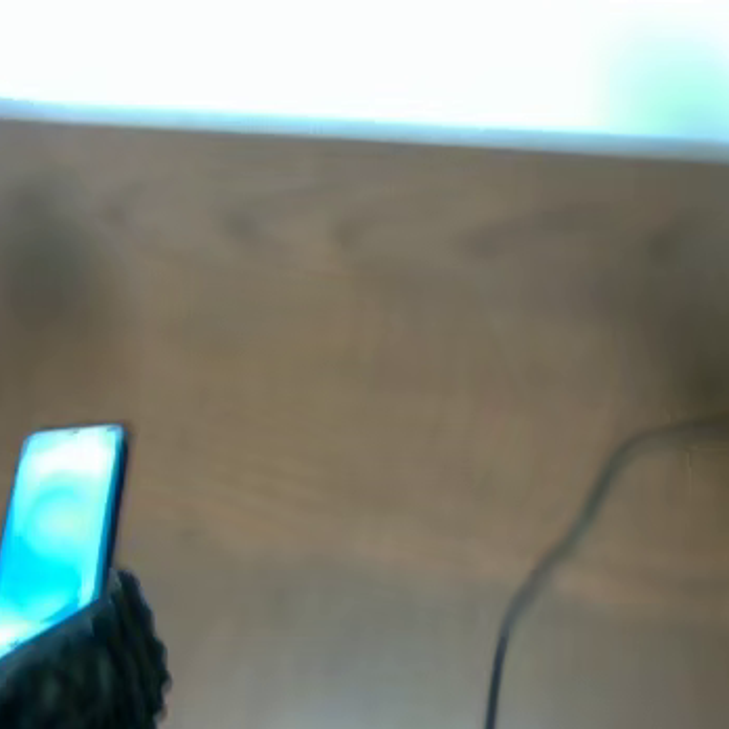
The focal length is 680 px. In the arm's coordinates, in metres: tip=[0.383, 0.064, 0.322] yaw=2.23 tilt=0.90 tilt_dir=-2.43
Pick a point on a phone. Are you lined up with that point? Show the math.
Phone: at (53, 562)
Spot straight below the gripper: (510, 694)
Offset right in the picture ≈ -0.292 m
Offset up in the picture ≈ 0.074 m
Picture right, in the arm's axes = (cos(yaw), sin(yaw)) = (cos(2.23), sin(2.23)) = (-0.612, 0.790)
Picture up, in the arm's axes = (-sin(yaw), cos(yaw)) = (-0.790, -0.612)
Move = offset right * picture right + offset up * picture up = -0.292 * (-0.612, 0.790) + 0.074 * (-0.790, -0.612) = (0.120, -0.276) m
Goal = tip + move = (0.383, 0.064) + (0.120, -0.276) = (0.503, -0.212) m
Length of the move = sqrt(0.120^2 + (-0.276)^2) = 0.301 m
Lined up (within 0.02 m)? 0.301 >= 0.02, so no
